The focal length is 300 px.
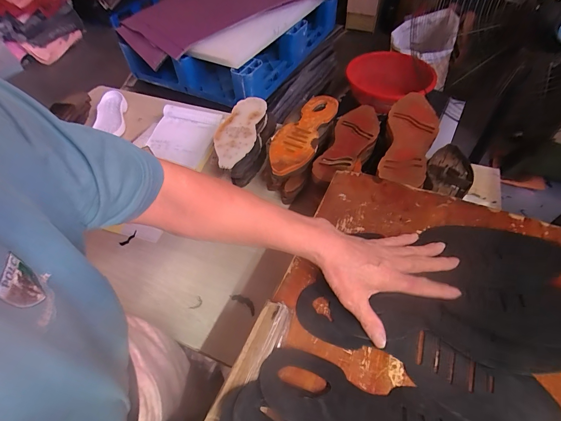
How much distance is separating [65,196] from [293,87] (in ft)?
4.076

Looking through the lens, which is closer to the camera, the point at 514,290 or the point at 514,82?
the point at 514,290

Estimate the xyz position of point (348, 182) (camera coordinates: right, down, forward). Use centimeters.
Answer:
(11.7, -4.8, 51.7)

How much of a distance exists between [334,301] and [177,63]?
1.082 meters

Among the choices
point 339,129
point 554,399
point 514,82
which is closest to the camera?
point 554,399

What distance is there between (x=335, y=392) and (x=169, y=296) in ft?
1.334

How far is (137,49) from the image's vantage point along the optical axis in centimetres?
107.9

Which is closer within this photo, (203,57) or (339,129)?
(339,129)

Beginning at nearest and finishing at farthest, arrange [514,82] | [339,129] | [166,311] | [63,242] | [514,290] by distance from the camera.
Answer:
[63,242]
[514,290]
[166,311]
[339,129]
[514,82]

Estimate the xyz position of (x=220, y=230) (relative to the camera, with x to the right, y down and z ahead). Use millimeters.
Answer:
(-73, 24, 366)

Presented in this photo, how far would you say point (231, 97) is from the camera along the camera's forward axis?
44.40 inches

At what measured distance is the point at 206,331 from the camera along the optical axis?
57.1cm

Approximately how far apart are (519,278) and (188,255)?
58.5 cm

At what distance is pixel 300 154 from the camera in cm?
65.3

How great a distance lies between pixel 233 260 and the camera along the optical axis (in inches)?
25.68

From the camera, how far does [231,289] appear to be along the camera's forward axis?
2.027ft

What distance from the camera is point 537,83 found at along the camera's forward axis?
0.789 metres

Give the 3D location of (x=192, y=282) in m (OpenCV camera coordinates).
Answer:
(-0.184, 0.150, 0.629)

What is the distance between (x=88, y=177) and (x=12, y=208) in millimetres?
65

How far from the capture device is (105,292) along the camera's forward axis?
12.10 inches

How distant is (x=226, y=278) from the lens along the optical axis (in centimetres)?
63.1

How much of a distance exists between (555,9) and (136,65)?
1.301 m
